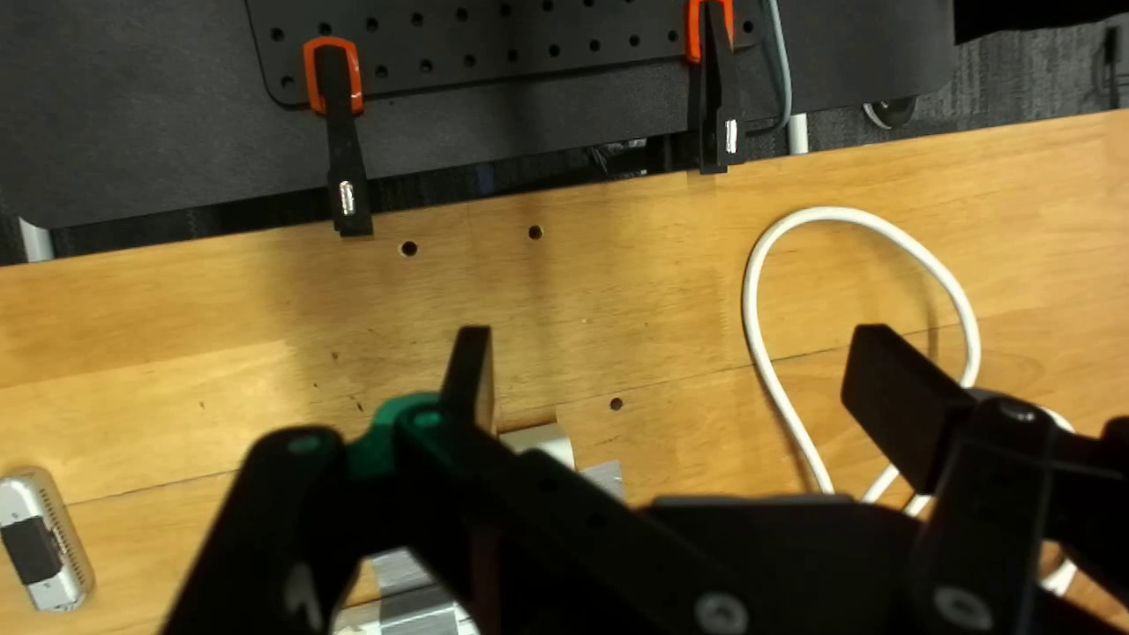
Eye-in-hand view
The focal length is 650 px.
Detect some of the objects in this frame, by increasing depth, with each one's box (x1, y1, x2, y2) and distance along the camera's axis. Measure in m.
1. orange black clamp: [303, 37, 373, 237], 0.352 m
2. white electronic device: [0, 467, 93, 612], 0.371 m
3. orange black clamp: [686, 0, 746, 174], 0.393 m

